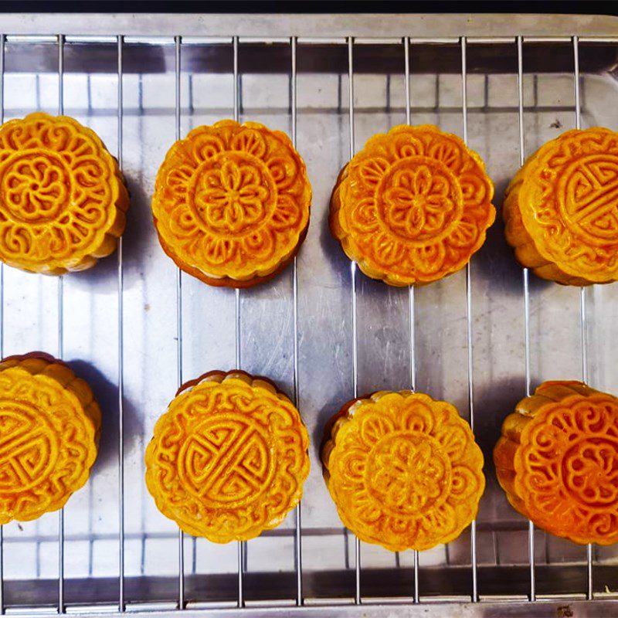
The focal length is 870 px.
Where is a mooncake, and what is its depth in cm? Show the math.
Position in the image: (228, 457)
Edges: (197, 534), (259, 378)
Apparent span = √((259 − 197)² + (534 − 378)²) = 168 px
True span ≈ 6.8 cm
Distance from the camera = focal length × true span / apparent span = 870 × 6.8 / 168 = 35.2 cm
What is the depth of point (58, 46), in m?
0.388
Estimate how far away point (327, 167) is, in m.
0.409
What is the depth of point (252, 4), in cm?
42.4
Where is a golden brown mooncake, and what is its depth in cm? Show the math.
Position in the image: (232, 202)
Edges: (220, 284), (246, 122)
Apparent span = √((246 − 220)² + (284 − 122)²) = 164 px
True span ≈ 6.8 cm
Distance from the camera = focal length × true span / apparent span = 870 × 6.8 / 164 = 36.1 cm
